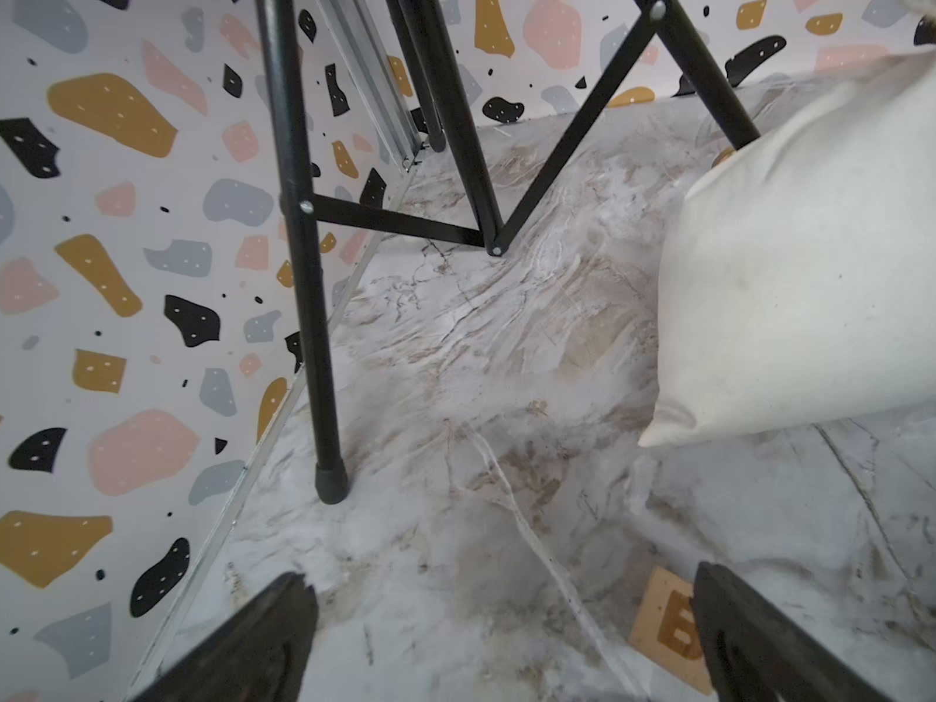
- To aim at the cream cloth soil bag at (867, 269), where should the TCP go, across and up or down? [millimeters] Answer in a sentence.
- Slide 118 mm right and 56 mm up.
